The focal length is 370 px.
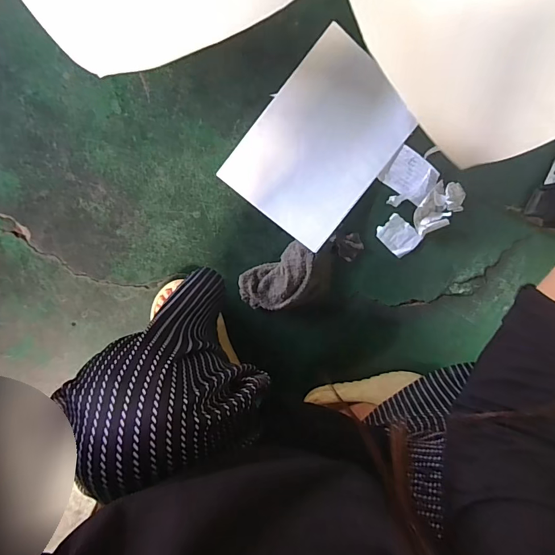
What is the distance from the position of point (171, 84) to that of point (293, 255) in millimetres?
331

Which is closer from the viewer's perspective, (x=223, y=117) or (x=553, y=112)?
(x=553, y=112)

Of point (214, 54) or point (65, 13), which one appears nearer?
point (65, 13)

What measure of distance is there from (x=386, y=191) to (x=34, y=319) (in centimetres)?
63.6

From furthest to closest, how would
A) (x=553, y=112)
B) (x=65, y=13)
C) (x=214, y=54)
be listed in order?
(x=214, y=54) → (x=553, y=112) → (x=65, y=13)

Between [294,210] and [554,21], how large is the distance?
16.86 inches

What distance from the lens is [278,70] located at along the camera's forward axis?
593 mm

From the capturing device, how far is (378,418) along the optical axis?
22.63 inches

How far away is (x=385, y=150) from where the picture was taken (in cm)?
62.4

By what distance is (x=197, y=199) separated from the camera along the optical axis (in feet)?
2.045

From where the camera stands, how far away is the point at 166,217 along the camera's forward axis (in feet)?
2.046

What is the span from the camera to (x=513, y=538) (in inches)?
9.31

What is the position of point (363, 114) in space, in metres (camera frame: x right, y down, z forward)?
(0.139, -0.264, 0.605)

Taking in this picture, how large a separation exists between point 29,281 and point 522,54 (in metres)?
0.708

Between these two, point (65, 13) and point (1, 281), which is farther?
point (1, 281)

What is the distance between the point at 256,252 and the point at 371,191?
0.220 m

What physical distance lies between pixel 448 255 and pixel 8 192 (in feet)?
2.453

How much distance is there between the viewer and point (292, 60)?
59.3 cm

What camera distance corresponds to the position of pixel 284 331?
68.3cm

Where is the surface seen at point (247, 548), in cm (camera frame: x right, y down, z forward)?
(-1.7, 15.2, 21.0)

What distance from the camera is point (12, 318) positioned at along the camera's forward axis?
637mm

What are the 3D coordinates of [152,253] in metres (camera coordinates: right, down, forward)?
(-0.211, -0.041, 0.634)

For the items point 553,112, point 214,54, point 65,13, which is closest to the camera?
point 65,13
